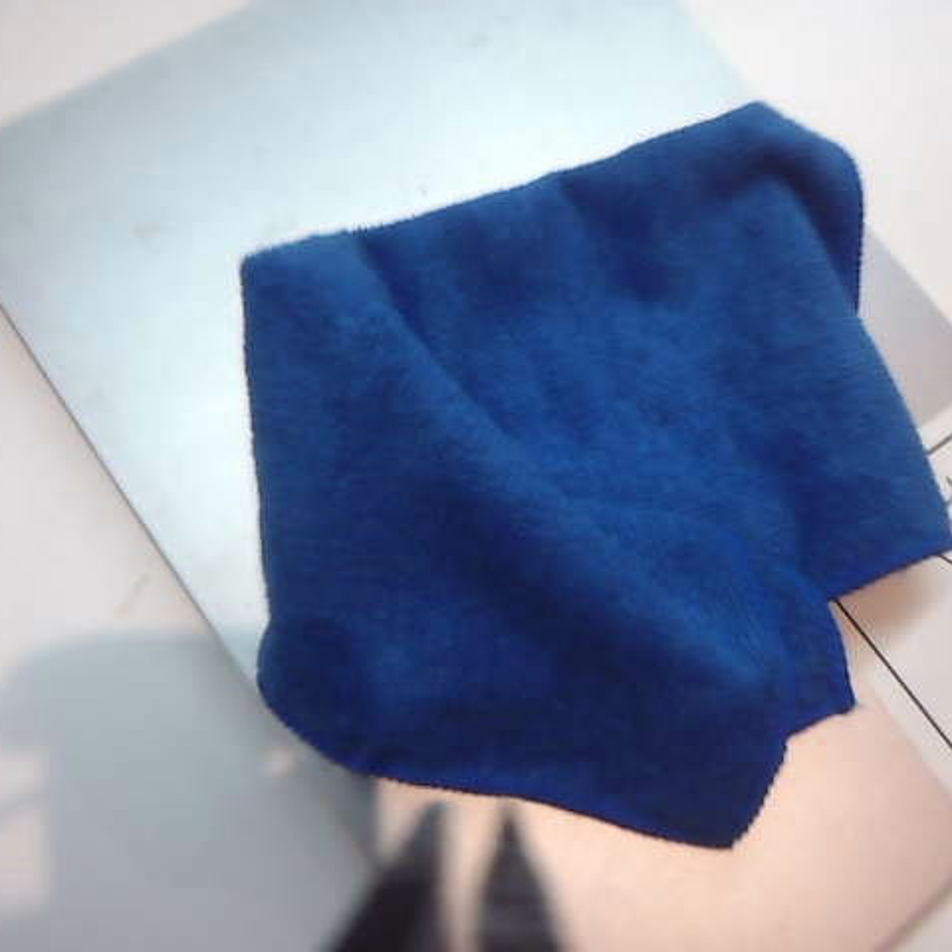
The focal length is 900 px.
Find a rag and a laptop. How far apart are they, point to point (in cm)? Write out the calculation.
Rag: pixel (562, 516), depth ~ 19.5 cm
Laptop: pixel (205, 197), depth ~ 26.7 cm
Gap across the image ~ 13.9 cm
Depth gap = 26.7 - 19.5 = 7.2 cm
Distance = sqrt(gap across the image**2 + depth gap**2) = sqrt(13.9**2 + 7.2**2) = 15.7 cm
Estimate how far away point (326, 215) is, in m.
0.269
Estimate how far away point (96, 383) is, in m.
0.249
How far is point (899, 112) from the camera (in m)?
0.325
